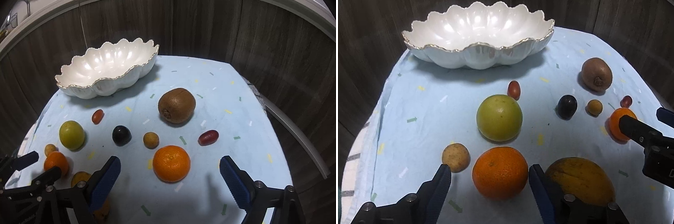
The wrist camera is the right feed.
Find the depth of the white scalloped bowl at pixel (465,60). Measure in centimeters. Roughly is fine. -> 19 cm
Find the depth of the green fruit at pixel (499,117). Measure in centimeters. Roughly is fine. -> 14 cm
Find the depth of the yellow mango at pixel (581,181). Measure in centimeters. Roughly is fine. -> 11 cm
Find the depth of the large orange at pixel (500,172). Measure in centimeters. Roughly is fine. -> 11 cm
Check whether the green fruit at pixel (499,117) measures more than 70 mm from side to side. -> no
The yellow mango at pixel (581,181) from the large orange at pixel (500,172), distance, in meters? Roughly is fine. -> 0.07 m
